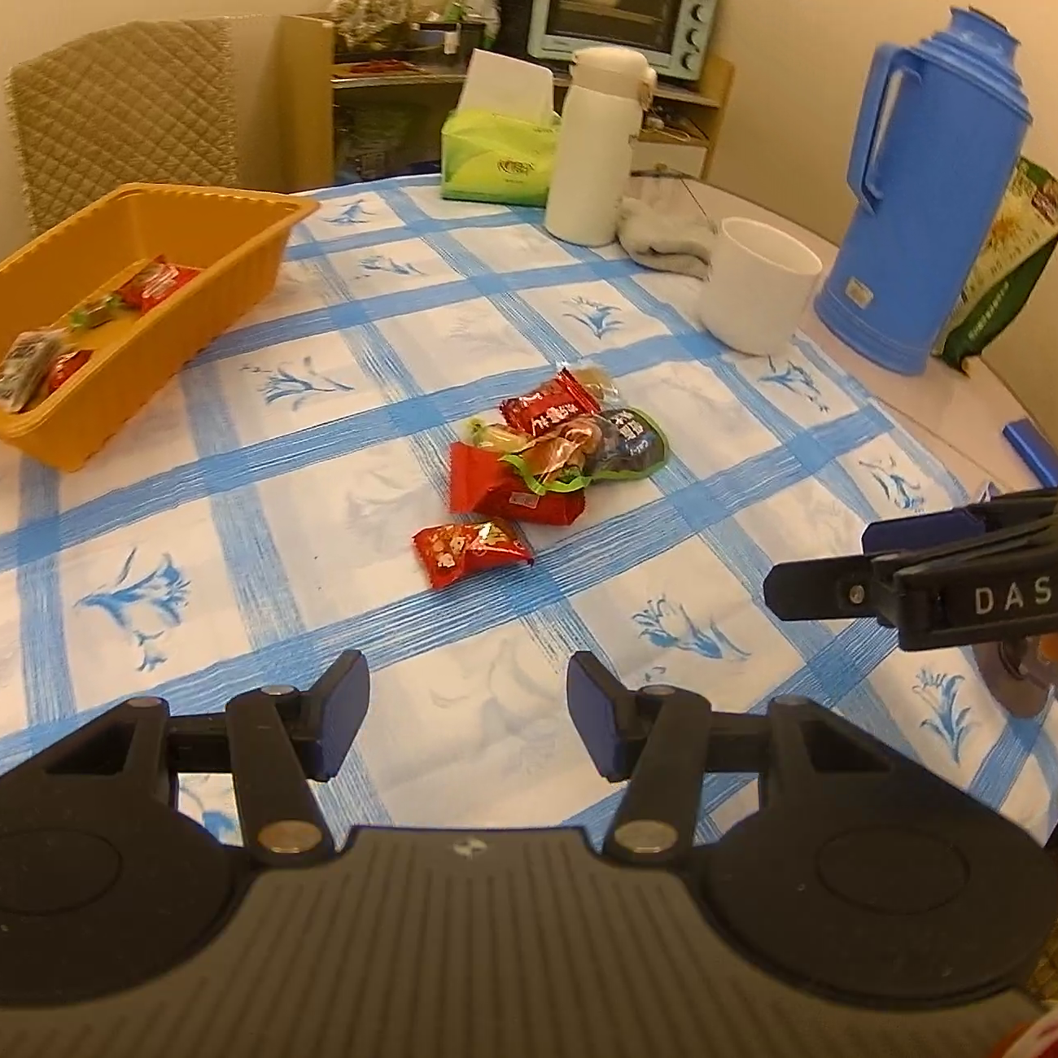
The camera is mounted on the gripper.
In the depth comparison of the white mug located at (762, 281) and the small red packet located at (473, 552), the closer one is the small red packet.
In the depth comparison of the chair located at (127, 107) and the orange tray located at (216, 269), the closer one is the orange tray.
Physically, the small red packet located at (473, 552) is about 4.4 cm in length.
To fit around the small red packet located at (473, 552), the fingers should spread 2.4 cm.
